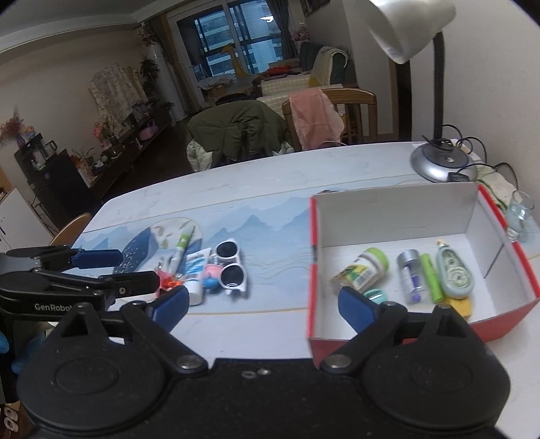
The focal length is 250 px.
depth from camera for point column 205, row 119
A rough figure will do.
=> 1.3 meters.
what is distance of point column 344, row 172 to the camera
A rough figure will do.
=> 0.6 meters.
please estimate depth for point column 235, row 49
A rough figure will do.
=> 3.9 meters.
